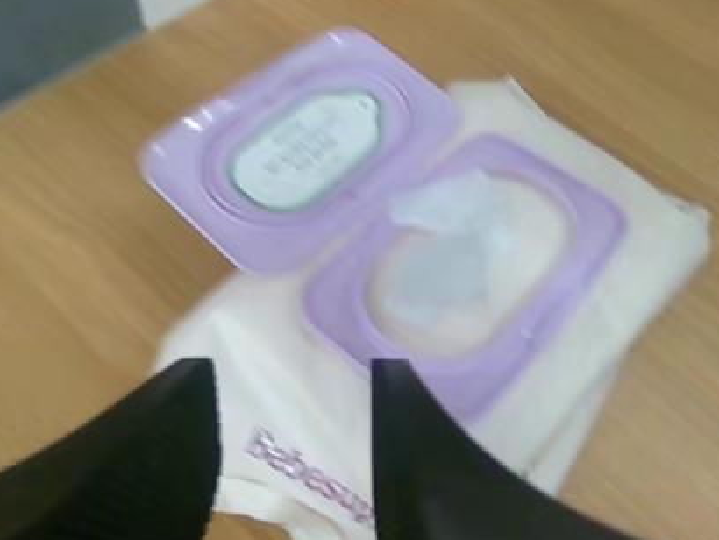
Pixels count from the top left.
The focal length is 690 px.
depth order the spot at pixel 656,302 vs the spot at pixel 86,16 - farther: the spot at pixel 86,16
